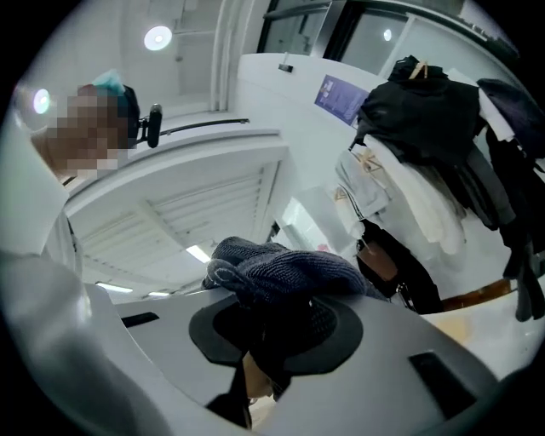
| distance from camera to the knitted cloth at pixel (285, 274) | 3.1in |
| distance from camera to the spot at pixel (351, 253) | 35.3in |
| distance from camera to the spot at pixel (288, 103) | 48.2in |
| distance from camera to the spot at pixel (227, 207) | 93.1in |
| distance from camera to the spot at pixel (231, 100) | 94.5in |
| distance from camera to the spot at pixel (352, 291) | 3.0in |
